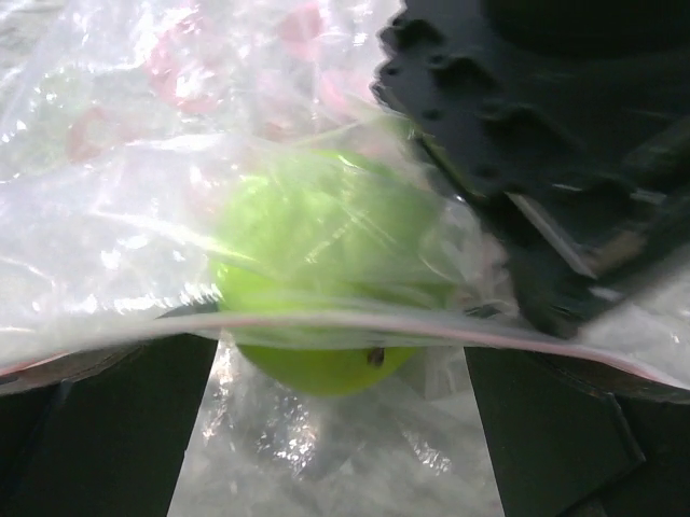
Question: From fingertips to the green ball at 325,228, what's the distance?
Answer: 3.7 cm

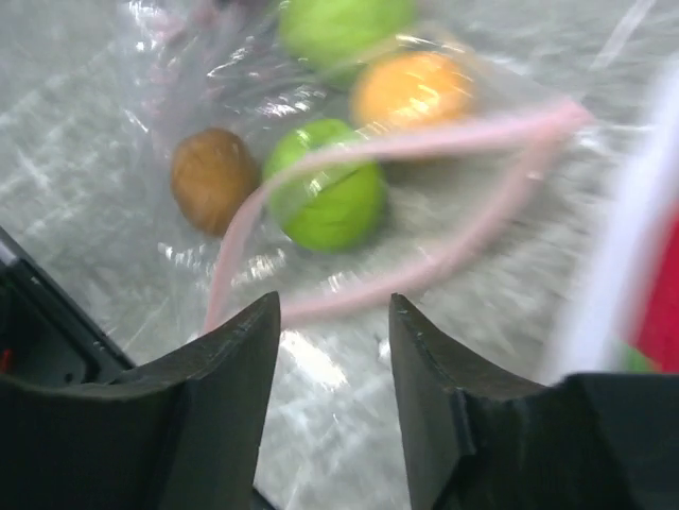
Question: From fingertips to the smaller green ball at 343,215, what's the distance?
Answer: 8.9 cm

